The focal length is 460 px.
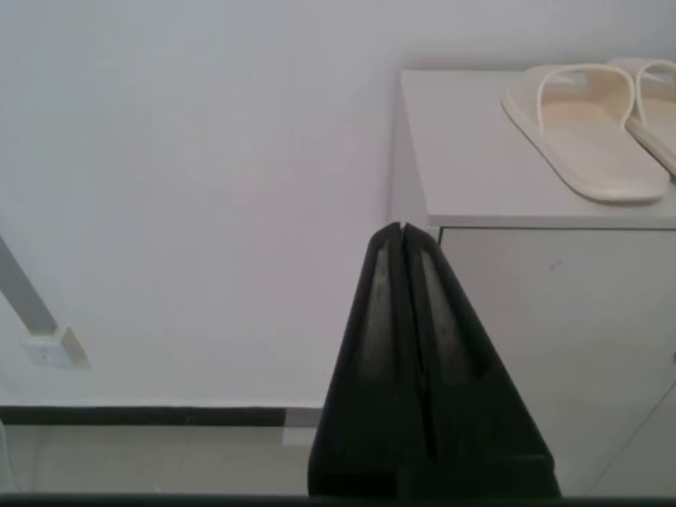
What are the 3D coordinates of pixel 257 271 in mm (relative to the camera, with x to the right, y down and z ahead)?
(-110, 24, 626)

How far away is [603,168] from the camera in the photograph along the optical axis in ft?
0.911

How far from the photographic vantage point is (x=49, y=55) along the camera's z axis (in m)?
0.459

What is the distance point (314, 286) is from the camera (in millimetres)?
639

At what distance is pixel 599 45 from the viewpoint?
0.451m

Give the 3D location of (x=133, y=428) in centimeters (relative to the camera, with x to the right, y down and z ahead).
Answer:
(-38.2, 32.7, 86.1)

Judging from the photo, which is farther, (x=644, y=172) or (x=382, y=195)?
(x=382, y=195)

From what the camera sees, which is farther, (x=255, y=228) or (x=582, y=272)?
(x=255, y=228)

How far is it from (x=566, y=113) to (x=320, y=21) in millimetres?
246

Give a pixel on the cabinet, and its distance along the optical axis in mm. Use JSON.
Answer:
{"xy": [578, 324], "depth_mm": 320}

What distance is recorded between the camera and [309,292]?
647mm

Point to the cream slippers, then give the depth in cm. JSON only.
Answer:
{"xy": [641, 126], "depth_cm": 31.6}

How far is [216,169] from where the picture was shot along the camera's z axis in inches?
21.05

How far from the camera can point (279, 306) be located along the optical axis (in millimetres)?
664

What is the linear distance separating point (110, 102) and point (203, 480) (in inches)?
25.25

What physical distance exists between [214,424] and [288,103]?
2.066 feet

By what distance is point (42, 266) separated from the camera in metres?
0.627

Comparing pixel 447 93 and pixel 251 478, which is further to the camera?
pixel 251 478

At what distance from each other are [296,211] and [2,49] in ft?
1.081
